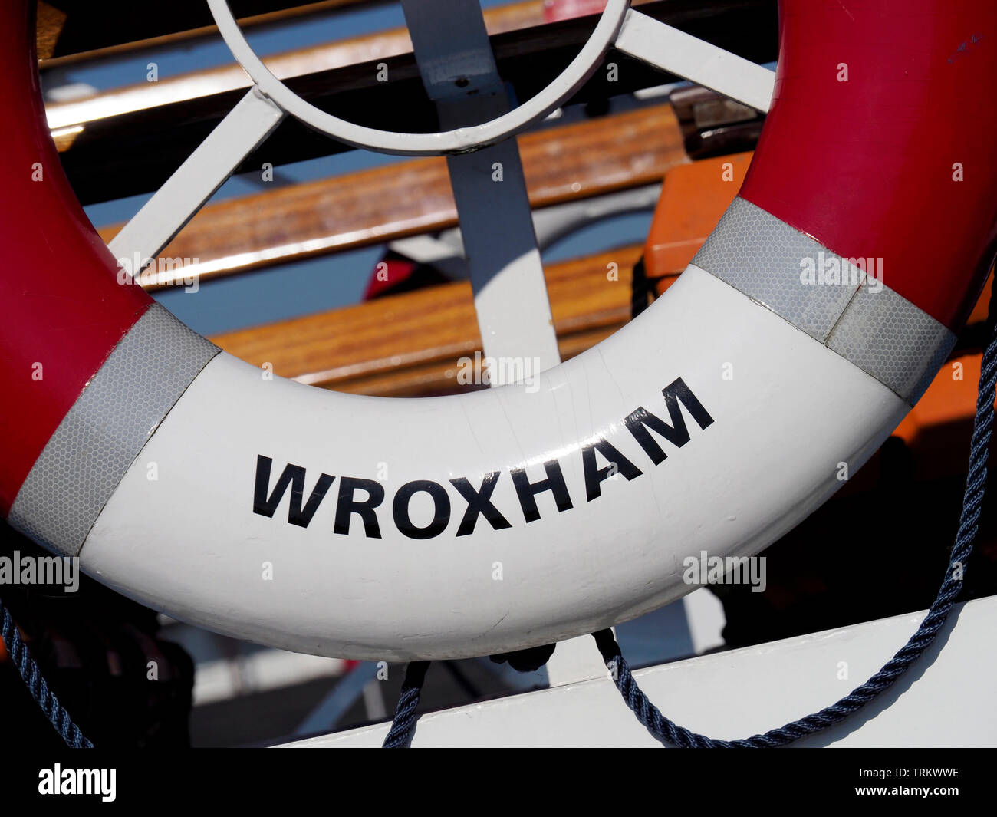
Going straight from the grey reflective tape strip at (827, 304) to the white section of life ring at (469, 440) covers 22 centimetres.
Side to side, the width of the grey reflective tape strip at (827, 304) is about 5 centimetres.
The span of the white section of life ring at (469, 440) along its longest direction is 49 centimetres.
